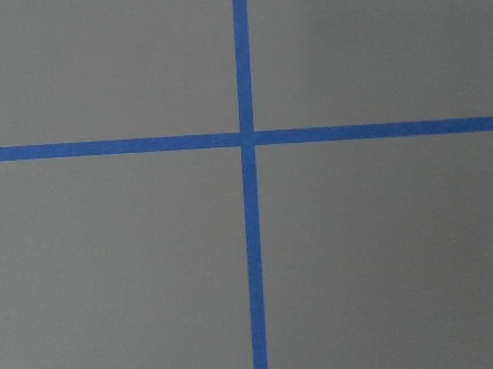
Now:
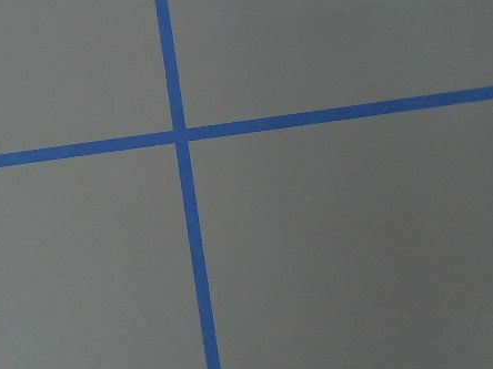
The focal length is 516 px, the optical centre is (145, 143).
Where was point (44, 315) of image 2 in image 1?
[86, 319]
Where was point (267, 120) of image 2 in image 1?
[344, 128]
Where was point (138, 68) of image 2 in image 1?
[206, 59]
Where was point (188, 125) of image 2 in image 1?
[256, 128]
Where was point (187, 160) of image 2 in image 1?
[252, 165]
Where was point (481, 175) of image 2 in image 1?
out of view
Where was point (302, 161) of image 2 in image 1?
[378, 176]
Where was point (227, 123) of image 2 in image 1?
[299, 129]
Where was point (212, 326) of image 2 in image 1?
[264, 344]
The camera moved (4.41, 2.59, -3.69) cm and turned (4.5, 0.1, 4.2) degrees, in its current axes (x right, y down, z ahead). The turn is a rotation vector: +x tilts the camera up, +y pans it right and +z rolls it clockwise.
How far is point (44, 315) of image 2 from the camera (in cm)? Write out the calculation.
Match in image 1: (86, 319)
Lens distortion: small
Without the rotation = (86, 319) rotated by (-4.5, -0.1, -4.2) degrees = (98, 370)
Shift in y = 370 - 315 = 55 px
Pixels from centre = 370 - 143 = 227 px
Depth = (focal length * move down - pixels from centre * move ahead) / shift = (516 * 2.59 - 227 * (-3.69)) / 55 = (1336.44 - (-837.63)) / 55 = 2174.07 / 55 = 39.5 cm
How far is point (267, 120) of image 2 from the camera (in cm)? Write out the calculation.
Match in image 1: (344, 128)
Lens distortion: small
Without the rotation = (344, 128) rotated by (-4.5, -0.1, -4.2) degrees = (343, 154)
Shift in x = 343 - 267 = 76 px
Pixels from centre = 343 - 145 = 198 px
Depth = (focal length * move right - pixels from centre * move ahead) / shift = (516 * 4.41 - 198 * (-3.69)) / 76 = (2275.56 - (-730.62)) / 76 = 3006.18 / 76 = 39.6 cm
